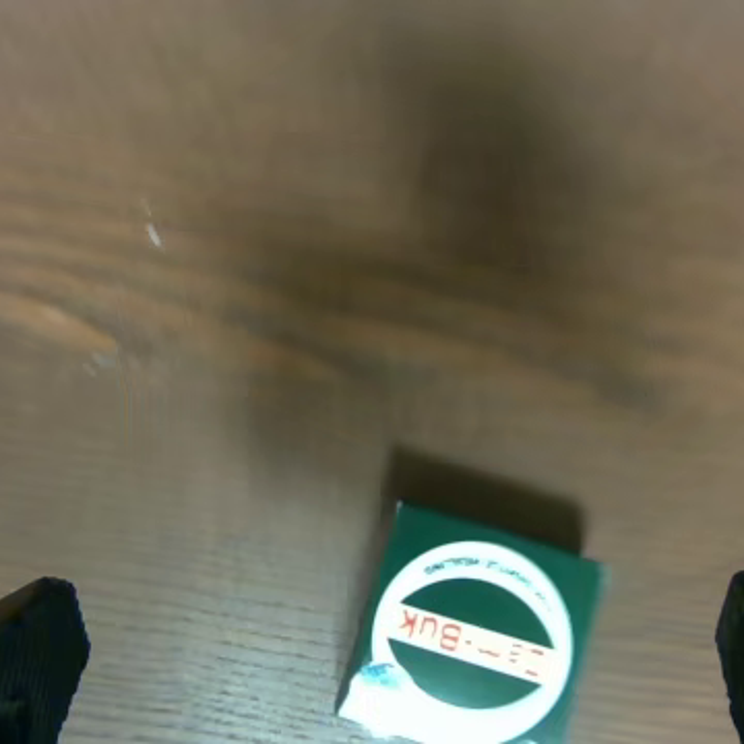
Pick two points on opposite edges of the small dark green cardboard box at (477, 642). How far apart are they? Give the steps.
Actual span ≈ 6.3 cm
Edge pixels: (363, 612), (579, 669)
Span in pixels = √((579 − 363)² + (669 − 612)²) = 223 px
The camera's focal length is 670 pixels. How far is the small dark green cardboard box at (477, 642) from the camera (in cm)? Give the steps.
Distance = focal length × actual span ÷ span in pixels = 670 × 6.3 ÷ 223 = 18.9 cm
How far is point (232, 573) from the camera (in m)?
0.215
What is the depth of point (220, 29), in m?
0.239
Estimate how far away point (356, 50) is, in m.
0.239
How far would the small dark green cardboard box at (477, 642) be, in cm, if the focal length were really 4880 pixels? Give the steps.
Distance = focal length × actual span ÷ span in pixels = 4880 × 6.3 ÷ 223 = 137.9 cm
